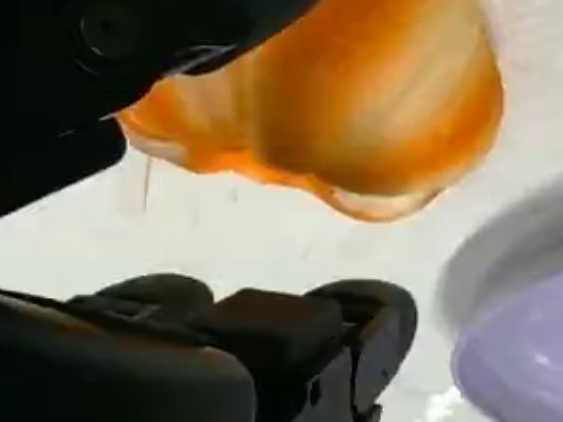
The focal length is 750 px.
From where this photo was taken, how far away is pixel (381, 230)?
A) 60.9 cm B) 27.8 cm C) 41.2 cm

B)

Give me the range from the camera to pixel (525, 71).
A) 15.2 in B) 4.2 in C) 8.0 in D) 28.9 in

C)

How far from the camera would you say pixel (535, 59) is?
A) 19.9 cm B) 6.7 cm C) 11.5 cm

A)

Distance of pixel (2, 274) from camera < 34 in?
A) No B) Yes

B)

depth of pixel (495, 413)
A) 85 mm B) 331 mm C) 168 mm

B)

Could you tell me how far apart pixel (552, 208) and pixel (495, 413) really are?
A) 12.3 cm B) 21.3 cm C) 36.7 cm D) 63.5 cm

A)

